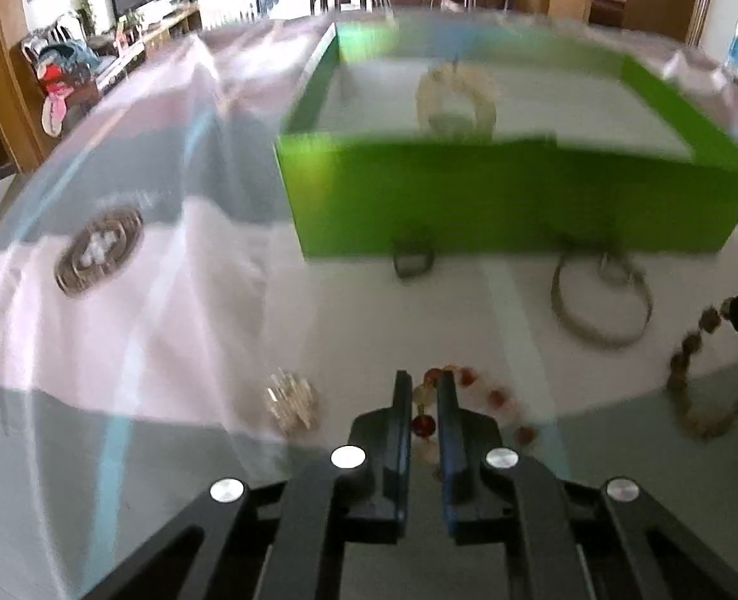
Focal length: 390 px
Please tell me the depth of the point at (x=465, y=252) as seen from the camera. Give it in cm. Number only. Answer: 20.1
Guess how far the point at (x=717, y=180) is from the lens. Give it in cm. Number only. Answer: 14.3
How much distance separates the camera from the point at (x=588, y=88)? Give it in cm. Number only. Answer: 29.0
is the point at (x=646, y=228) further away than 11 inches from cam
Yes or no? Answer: no
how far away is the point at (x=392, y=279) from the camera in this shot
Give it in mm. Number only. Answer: 200
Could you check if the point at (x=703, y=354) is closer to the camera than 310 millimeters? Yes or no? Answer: yes
